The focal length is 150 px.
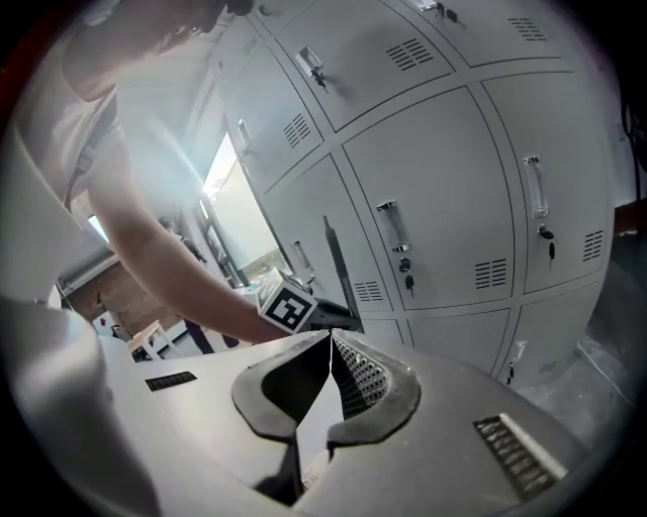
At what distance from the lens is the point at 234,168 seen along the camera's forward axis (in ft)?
5.339

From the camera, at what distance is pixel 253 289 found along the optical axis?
226.3 cm

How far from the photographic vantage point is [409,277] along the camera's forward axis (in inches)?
11.37

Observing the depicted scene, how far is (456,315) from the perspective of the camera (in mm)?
286

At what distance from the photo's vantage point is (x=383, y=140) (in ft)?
0.748

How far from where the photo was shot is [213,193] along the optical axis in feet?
7.256

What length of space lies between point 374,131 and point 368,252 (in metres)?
0.250

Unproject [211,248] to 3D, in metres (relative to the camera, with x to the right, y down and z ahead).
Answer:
(-3.015, -0.257, 3.423)

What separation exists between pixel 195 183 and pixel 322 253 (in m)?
3.800

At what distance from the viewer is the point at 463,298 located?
264 millimetres

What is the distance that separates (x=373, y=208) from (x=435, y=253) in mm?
154

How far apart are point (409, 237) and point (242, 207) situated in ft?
7.064

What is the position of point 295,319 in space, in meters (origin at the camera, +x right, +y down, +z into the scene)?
(-0.045, 0.084, 0.201)

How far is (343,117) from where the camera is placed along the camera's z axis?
0.239 metres

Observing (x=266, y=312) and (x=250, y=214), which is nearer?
(x=266, y=312)

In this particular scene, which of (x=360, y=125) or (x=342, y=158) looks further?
(x=342, y=158)

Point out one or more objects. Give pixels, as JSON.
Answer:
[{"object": "dark handle", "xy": [338, 260]}]

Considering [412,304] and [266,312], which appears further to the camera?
[412,304]
